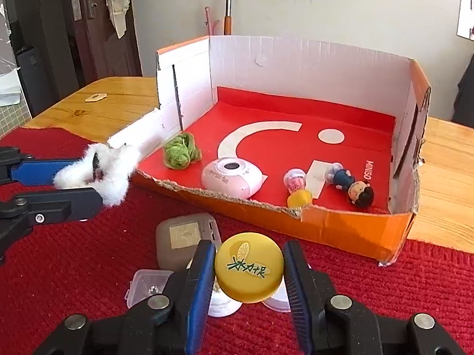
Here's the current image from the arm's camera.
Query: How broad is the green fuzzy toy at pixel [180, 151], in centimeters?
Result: I'd say 3.7 centimeters.
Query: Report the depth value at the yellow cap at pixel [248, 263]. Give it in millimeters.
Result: It's roughly 110 millimeters from the lens.
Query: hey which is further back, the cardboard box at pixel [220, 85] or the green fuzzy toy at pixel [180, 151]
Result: My answer is the cardboard box.
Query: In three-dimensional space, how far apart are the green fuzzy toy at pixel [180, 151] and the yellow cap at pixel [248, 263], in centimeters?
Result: Roughly 18.2 centimeters in a straight line.
